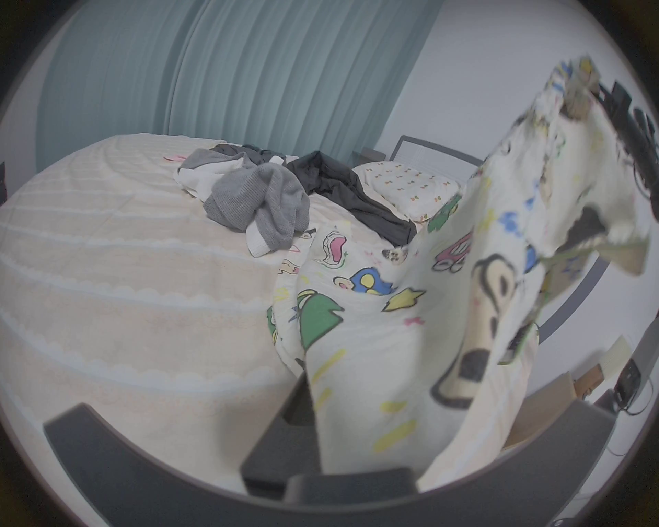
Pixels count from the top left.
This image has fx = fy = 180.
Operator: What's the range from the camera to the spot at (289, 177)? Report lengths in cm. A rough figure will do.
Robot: 25 centimetres
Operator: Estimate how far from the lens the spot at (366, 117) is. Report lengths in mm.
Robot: 1271 millimetres
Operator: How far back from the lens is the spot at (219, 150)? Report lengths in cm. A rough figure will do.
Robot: 37 centimetres
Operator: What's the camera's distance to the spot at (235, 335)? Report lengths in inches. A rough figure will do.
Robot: 6 inches
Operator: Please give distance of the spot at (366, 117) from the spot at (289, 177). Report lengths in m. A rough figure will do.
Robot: 1.59 metres
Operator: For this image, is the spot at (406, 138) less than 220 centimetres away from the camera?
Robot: Yes
